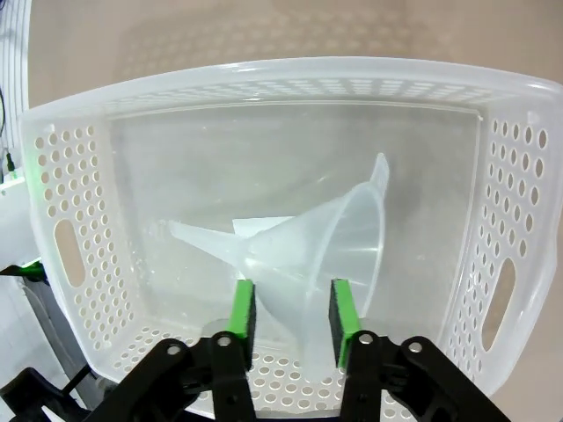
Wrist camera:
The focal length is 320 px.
the surface at (520,69) vs the surface at (34,351), which is further away
The surface at (34,351).

Compute the depth of the surface at (95,43) in camera coordinates. Roughly is fine.
19 centimetres.

What depth would a depth sensor at the camera report for the surface at (179,35)? Roughly is fine.
18 centimetres.

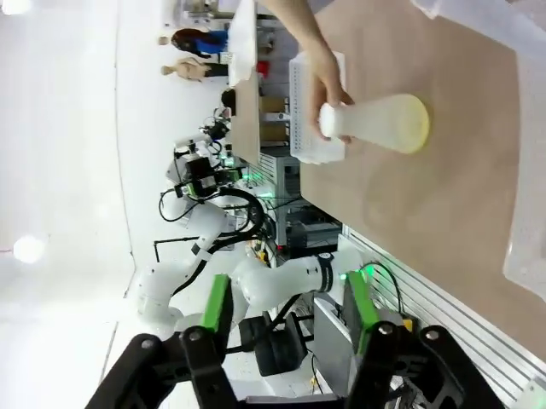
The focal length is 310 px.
Compute the depth of the surface at (72,393) in camera coordinates. Roughly is fine.
208 centimetres.

What depth would a depth sensor at the camera report for the surface at (111,147)? Roughly is fine.
358 centimetres.

